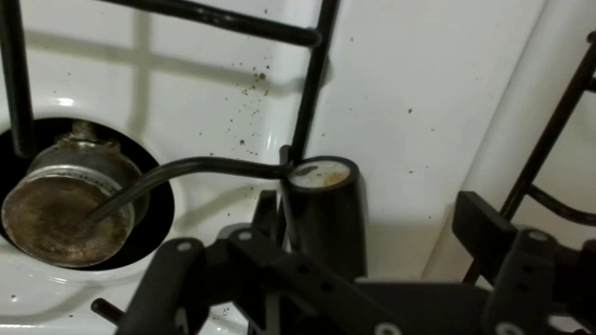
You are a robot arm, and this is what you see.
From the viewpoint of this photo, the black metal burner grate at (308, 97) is 6.6 inches away.
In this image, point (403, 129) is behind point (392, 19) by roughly 1.0 inches.
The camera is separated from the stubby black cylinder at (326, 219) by 6.6 inches.
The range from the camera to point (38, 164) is 7.0 inches.
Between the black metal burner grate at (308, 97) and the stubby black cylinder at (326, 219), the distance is 2.4 inches.
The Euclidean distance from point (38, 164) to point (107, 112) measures 1.7 inches.
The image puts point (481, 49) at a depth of 6.7 inches.
